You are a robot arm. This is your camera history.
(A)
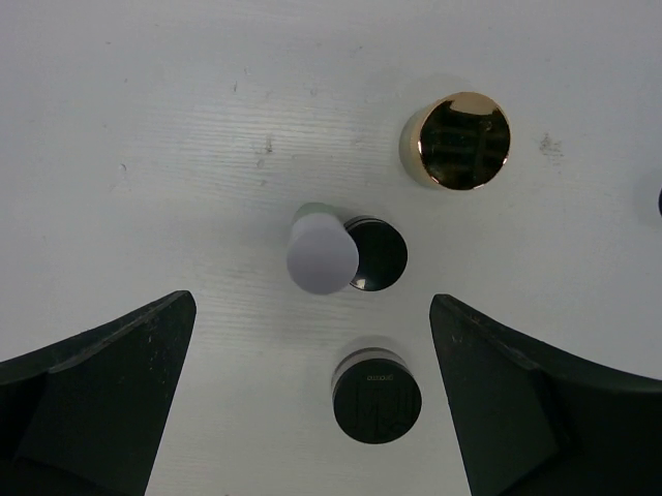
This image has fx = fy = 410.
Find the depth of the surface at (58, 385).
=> About 7.5 cm.
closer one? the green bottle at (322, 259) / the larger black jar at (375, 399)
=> The green bottle.
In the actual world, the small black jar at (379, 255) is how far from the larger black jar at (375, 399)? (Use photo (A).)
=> About 10.3 cm.
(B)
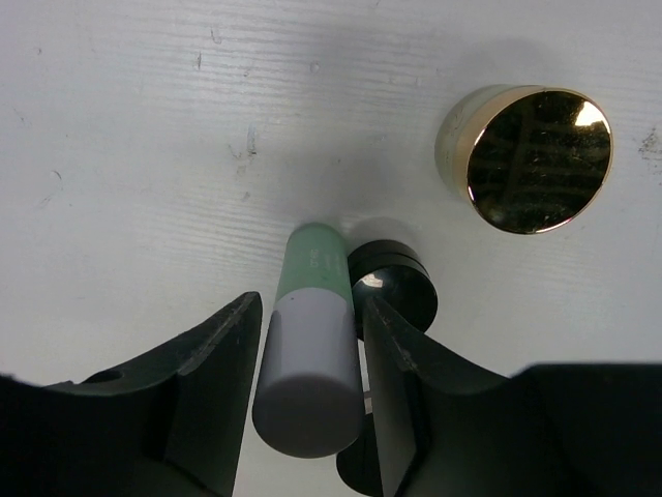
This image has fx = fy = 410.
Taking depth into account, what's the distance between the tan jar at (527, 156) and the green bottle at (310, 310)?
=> About 9.8 cm.
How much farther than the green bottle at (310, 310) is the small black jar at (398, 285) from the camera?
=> About 5.7 cm.
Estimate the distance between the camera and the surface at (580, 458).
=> About 3.1 cm.
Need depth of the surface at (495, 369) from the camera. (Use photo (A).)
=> About 9.3 cm.
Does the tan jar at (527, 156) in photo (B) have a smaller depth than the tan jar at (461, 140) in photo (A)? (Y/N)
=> Y.
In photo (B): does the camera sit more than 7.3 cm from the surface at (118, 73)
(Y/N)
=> Y.
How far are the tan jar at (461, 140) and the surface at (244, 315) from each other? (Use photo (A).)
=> About 18.1 cm.
